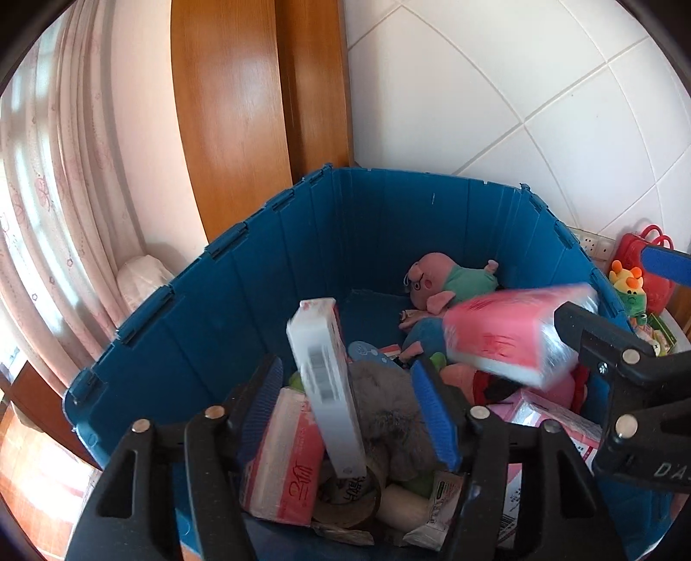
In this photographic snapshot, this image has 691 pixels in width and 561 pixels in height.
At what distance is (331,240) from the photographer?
48.7 cm

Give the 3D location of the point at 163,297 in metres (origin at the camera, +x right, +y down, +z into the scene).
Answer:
(-0.144, 0.005, 0.175)

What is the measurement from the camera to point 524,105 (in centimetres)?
40.3

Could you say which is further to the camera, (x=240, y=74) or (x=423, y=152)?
(x=423, y=152)

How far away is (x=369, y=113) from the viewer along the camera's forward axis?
0.522 m

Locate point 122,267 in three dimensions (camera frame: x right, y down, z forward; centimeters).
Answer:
(-89.8, -9.7, 79.1)

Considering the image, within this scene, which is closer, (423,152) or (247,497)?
(247,497)

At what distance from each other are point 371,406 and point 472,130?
61.8cm

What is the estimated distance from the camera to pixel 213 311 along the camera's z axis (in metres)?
0.228

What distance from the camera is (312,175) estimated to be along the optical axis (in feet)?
1.358

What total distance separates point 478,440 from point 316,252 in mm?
394

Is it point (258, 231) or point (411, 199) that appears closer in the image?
point (258, 231)

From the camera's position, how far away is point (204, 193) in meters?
0.579

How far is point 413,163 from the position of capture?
1.895ft

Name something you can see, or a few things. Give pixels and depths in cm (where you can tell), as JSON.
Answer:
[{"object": "tape roll", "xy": [345, 496], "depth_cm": 21.9}, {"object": "blue crate", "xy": [242, 298], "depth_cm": 26.7}, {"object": "barcode", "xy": [326, 380]}, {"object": "pink pig plush", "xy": [448, 281], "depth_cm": 46.9}]

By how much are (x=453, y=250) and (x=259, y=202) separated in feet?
1.457

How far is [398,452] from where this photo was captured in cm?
20.0

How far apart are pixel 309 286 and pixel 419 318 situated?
0.679 feet
